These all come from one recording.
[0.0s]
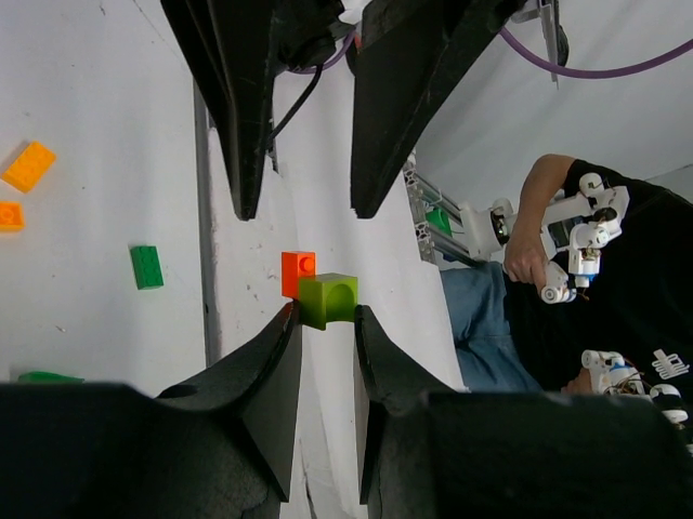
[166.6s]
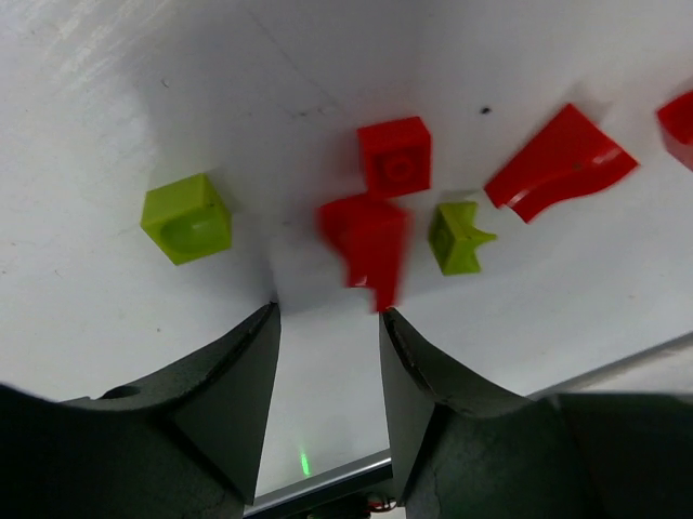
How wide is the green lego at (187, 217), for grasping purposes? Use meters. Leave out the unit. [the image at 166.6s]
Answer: 0.02
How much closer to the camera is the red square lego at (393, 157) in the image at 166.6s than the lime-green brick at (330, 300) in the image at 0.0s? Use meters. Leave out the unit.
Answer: 0.03
